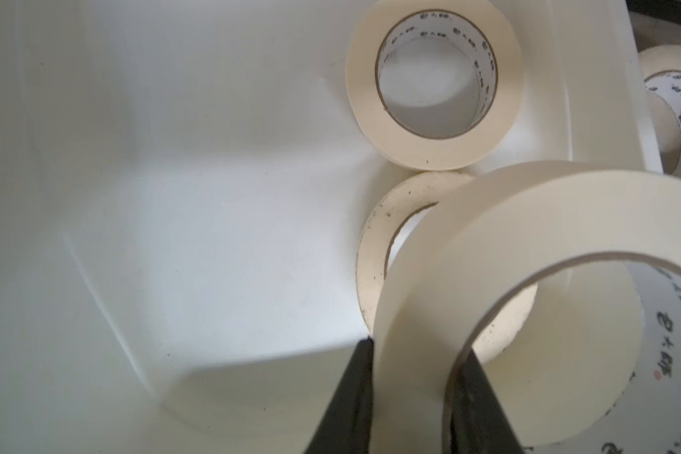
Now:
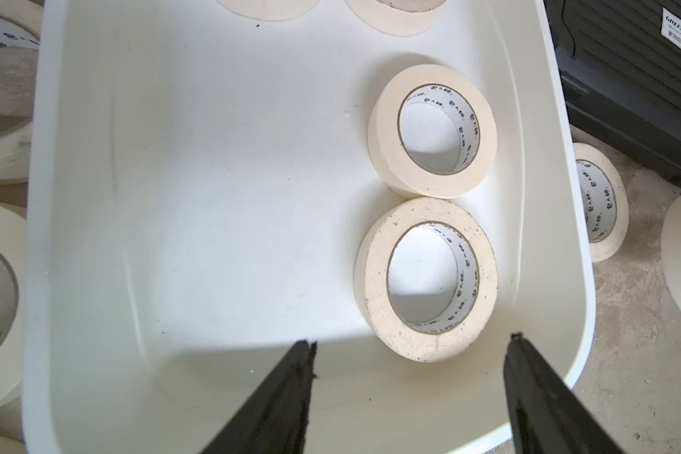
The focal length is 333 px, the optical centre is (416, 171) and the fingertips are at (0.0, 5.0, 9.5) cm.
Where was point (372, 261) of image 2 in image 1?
[364, 264]
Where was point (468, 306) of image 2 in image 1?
[498, 302]
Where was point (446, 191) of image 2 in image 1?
[455, 159]
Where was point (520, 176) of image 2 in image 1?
[563, 115]
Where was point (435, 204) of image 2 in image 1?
[440, 180]
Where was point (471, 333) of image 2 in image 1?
[504, 335]
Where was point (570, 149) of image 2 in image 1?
[632, 58]
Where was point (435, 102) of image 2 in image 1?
[436, 33]
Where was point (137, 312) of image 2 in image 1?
[126, 341]
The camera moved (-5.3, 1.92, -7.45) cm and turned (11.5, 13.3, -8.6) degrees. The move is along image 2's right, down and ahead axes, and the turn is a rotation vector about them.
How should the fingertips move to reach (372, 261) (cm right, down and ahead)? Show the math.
Same point in image 1: (364, 264)
Lens distortion: small
Without the rotation = (364, 264) rotated by (-11.5, -13.3, 8.6) degrees = (251, 335)
Parallax in x = 251 − 372 = -121 px
Pixels from centre = 251 − 416 = -165 px
Depth = (focal length × move right − pixels from centre × move ahead) ÷ parallax = (333 × (-5.3) − (-165) × (-7.45)) ÷ (-121) = (-1764.9 − 1229.25) ÷ (-121) = -2994.15 ÷ (-121) = 24.7 cm
Right of the camera ≈ -3.2 cm
Down from the camera ≈ 6.2 cm
From the fingertips = (right, down, depth) − fingertips = (-3.2, 6.2, 24.7) − (0.0, 5.0, 9.5) = (-3.2, 1.2, 15.2) cm
Would the fingertips close on that exact spot? no
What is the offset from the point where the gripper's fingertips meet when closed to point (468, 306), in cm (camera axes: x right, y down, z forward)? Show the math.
Same point in image 1: (498, 302)
Lens distortion: small
Without the rotation = (498, 302) rotated by (-11.5, -13.3, 8.6) degrees = (396, 389)
Parallax in y = 389 − 306 = 83 px
Pixels from centre = 389 − 171 = 218 px
Depth = (focal length × move down − pixels from centre × move ahead) ÷ parallax = (333 × 1.92 − 218 × (-7.45)) ÷ 83 = (639.36 − (-1624.1)) ÷ 83 = 2263.46 ÷ 83 = 27.3 cm
Right of the camera ≈ 4.2 cm
Down from the camera ≈ 10.3 cm
From the fingertips = (right, down, depth) − fingertips = (4.2, 10.3, 27.3) − (0.0, 5.0, 9.5) = (4.2, 5.3, 17.8) cm
Would the fingertips close on that exact spot? no
